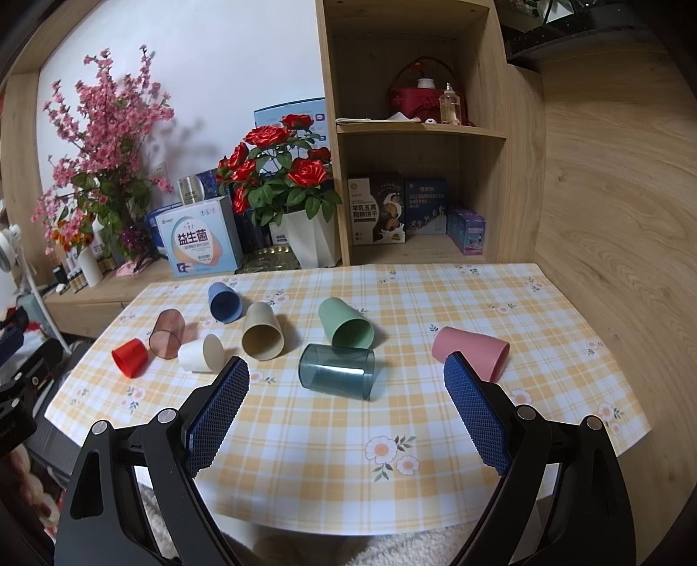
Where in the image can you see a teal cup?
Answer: (336, 371)
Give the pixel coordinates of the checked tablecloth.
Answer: (331, 440)
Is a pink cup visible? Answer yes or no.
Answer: yes
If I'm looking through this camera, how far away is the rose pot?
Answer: 66.3 centimetres
